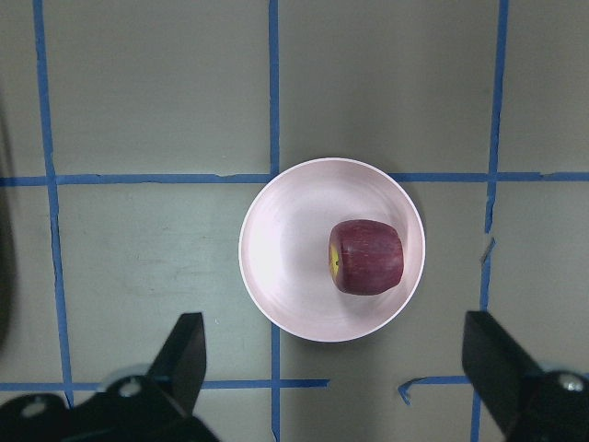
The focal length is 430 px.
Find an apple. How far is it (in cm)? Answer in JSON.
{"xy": [364, 246], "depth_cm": 40.0}
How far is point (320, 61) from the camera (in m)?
0.447
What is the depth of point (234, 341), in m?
0.486
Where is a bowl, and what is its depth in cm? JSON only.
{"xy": [291, 218], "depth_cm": 46.3}
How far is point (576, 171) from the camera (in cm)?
47.2
